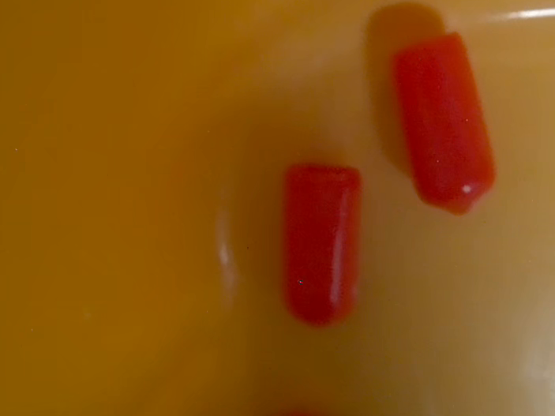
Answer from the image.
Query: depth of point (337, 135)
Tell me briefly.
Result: The estimated depth of point (337, 135) from the camera is 3.3 inches.
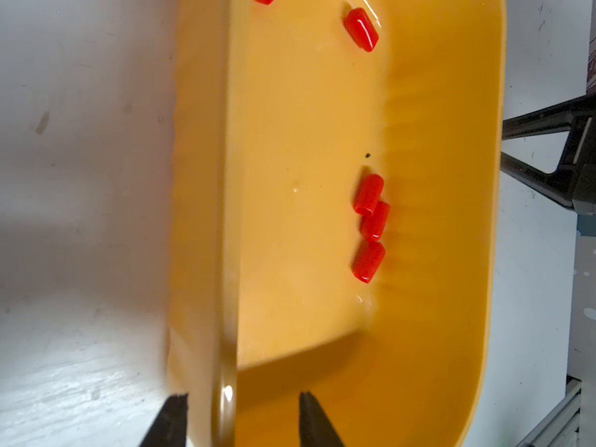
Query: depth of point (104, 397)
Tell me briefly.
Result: The estimated depth of point (104, 397) from the camera is 5.0 inches.
